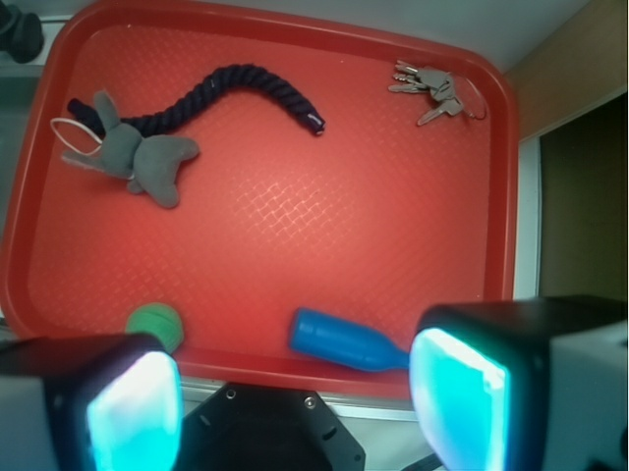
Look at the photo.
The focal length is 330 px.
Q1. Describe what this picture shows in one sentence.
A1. A red tray seen from above holds a dark rope, a grey plush toy, a bunch of keys, a green ball and a blue bottle, with a gripper's glowing fingers at the bottom edge.

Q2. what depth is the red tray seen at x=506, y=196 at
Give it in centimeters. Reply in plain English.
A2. The red tray seen at x=506, y=196 sits 27.1 cm from the camera.

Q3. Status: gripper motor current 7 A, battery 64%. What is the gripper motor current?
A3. The gripper motor current is 7 A.

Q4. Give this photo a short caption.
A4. Assorted items on a red tray

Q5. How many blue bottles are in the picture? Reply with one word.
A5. One

